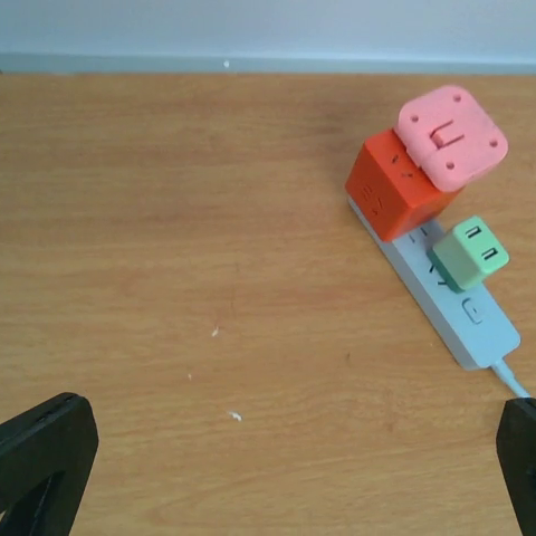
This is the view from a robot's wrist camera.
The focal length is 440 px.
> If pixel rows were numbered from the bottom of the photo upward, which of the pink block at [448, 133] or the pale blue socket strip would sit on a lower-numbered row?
the pale blue socket strip
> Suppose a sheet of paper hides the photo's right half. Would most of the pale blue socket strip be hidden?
yes
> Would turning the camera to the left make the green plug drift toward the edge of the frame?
yes
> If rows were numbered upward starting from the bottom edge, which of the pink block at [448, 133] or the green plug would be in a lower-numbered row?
the green plug
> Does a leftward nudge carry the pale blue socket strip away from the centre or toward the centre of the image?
toward the centre
